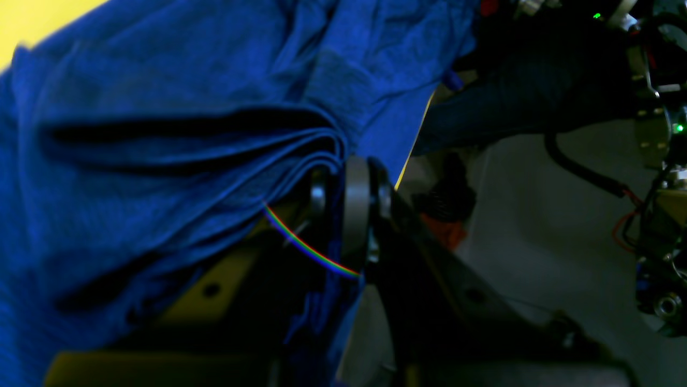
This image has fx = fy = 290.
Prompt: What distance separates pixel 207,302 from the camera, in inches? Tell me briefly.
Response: The camera sees pixel 207,302 at a depth of 2.3 inches.

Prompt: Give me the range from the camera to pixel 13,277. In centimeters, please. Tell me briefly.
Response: Seen from the camera, pixel 13,277 lies at a depth of 8.3 centimeters.

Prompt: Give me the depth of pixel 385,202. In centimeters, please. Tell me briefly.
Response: The estimated depth of pixel 385,202 from the camera is 9.2 centimeters.

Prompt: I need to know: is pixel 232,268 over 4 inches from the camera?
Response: Nope

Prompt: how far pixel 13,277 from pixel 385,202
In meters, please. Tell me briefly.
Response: Pixel 13,277 and pixel 385,202 are 0.112 meters apart.

